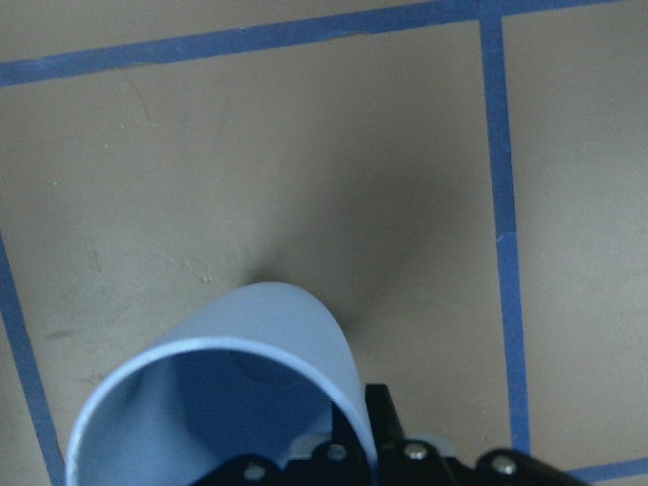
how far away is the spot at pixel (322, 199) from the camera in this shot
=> 21.5 cm
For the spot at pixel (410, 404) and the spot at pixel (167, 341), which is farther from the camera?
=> the spot at pixel (410, 404)
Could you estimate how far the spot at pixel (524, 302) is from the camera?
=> 22.7 cm
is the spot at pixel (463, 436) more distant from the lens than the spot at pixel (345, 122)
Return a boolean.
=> true
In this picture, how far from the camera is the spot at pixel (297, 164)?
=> 21.1 cm
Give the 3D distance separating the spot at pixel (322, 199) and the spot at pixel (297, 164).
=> 2.0 cm
